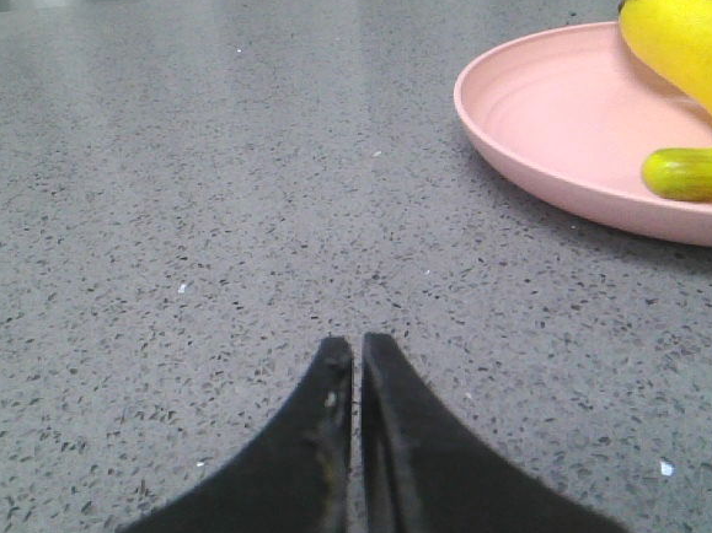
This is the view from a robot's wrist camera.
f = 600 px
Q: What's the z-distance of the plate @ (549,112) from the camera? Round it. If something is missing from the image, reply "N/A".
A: 12 inches
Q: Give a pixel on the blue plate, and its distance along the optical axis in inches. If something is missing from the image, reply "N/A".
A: N/A
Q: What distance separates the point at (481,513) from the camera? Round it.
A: 2 inches
